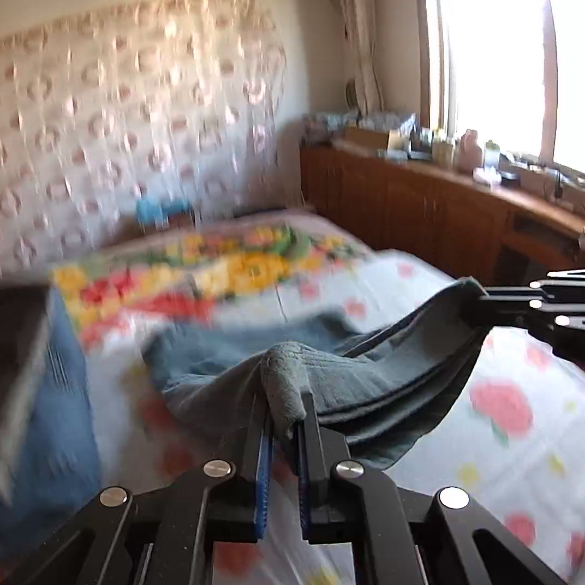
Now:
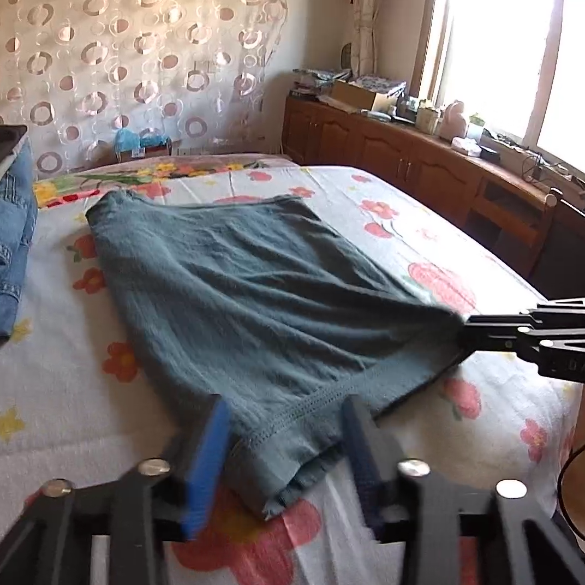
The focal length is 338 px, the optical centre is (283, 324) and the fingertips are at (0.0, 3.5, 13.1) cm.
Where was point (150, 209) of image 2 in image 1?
[204, 346]
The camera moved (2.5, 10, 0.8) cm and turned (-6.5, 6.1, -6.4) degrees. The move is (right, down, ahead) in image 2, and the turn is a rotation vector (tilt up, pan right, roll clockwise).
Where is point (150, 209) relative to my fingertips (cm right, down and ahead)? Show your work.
In image 1: (204, 346)
Lens distortion: too large to triangulate
Estimated depth ≈ 29.0 cm
Right of the camera ≈ -12.6 cm
Down from the camera ≈ -10.9 cm
From the fingertips = (right, down, depth) − fingertips = (-12.6, -10.9, 29.0) − (0.0, 3.5, 13.1) = (-12.6, -14.4, 15.9) cm
Between the fingers? no
